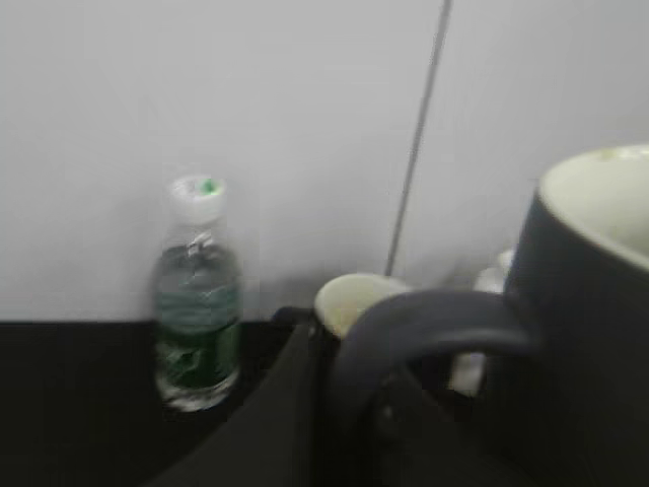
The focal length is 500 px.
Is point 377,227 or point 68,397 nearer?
point 68,397

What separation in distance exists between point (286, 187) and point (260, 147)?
0.040 m

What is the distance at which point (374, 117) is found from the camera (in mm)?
388

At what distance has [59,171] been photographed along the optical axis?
0.372 metres

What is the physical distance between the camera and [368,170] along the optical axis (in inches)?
16.14

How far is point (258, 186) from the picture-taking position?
403 millimetres

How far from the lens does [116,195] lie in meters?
0.388

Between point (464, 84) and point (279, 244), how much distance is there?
0.198 metres

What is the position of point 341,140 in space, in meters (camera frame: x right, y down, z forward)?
(0.013, -0.068, 0.394)

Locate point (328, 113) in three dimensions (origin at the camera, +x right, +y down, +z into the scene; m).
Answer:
(0.002, -0.086, 0.381)

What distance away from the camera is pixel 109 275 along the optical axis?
0.421m

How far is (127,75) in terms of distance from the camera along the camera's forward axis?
13.62 inches

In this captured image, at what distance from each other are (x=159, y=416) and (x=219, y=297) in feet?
0.318

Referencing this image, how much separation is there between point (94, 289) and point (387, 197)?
26.0cm

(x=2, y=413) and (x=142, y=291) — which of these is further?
(x=142, y=291)

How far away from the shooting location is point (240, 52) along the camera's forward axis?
1.148 feet

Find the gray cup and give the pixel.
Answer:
(583, 336)
